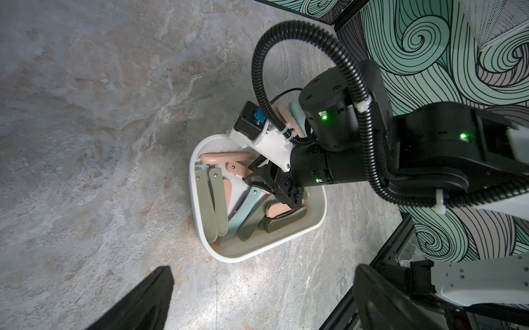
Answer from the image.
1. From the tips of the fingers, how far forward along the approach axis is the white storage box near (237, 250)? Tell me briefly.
I'd say 13.3 centimeters.
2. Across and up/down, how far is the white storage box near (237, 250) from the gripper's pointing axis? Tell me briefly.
You'd move 3.4 centimeters left and 13.9 centimeters down.
